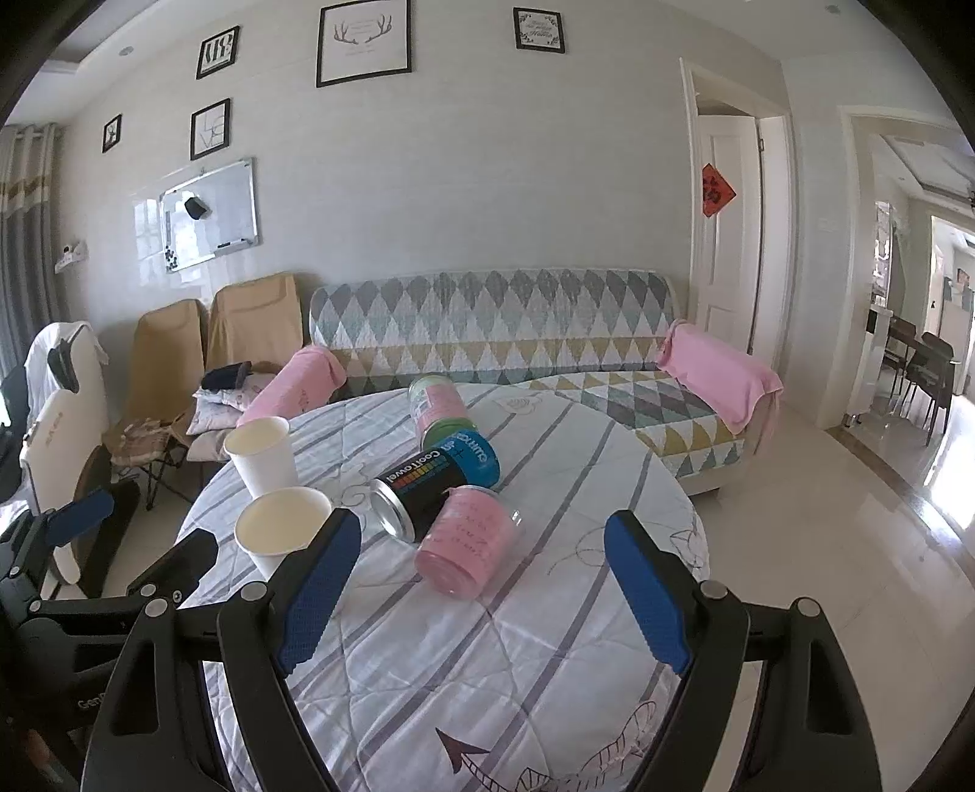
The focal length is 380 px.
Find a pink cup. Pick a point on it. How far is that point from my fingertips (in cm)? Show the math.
Where the fingertips would meet: pixel (484, 521), depth ≈ 12.9 cm
Pink cup: pixel (468, 540), depth ≈ 24.7 cm
Ahead = object depth - fingertip depth = 24.7 - 12.9 = 11.8 cm
Right of the fingertips ≈ -1.0 cm
Down from the fingertips ≈ 4.7 cm
Total distance = √(ahead² + right² + down²) = √(11.8² + (-1.0)² + 4.7²) = 12.7 cm
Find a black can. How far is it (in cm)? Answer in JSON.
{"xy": [407, 496], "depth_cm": 29.2}
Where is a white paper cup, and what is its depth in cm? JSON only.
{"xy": [251, 438], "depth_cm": 33.1}
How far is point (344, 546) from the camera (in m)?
0.102
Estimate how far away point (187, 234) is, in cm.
122.1
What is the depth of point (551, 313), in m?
1.455
